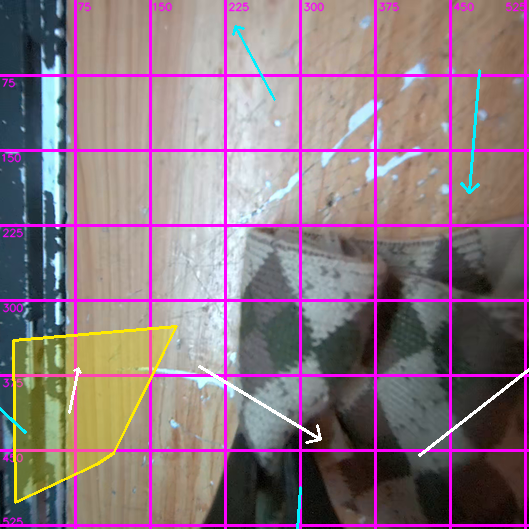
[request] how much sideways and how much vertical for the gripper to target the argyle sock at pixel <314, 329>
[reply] Right: 0.4 inches, up: 1.7 inches
